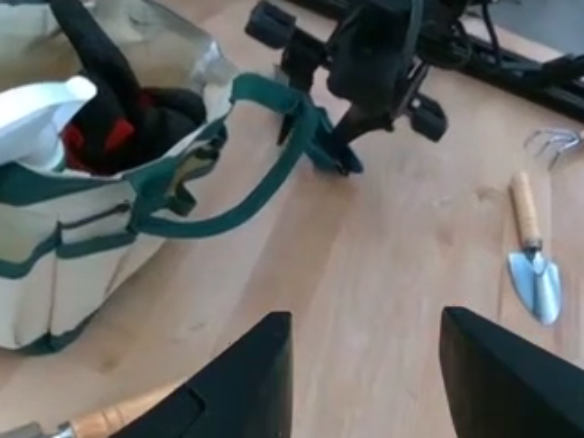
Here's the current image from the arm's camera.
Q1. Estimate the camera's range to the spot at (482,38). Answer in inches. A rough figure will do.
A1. About 29in

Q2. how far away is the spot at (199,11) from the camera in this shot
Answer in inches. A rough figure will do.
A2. About 26in

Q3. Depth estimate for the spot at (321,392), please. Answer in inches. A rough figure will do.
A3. About 14in

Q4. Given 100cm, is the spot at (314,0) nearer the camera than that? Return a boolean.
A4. True

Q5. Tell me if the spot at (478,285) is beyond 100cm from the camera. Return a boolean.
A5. False

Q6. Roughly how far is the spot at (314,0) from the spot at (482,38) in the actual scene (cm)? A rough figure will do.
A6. About 21cm

